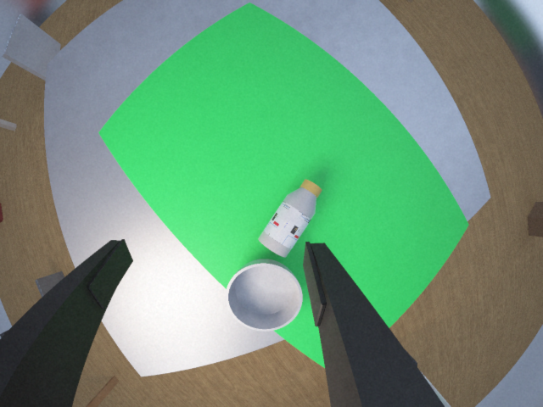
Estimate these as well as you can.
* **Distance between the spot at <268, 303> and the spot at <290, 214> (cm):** 15.9
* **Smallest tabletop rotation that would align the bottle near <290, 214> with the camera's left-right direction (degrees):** 57
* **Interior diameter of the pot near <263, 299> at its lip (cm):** 10.4
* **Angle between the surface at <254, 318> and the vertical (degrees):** 8
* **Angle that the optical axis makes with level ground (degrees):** 89
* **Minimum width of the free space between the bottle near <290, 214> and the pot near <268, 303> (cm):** 1.3
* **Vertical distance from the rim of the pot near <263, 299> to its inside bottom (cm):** 4.1
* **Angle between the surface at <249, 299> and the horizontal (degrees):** 0
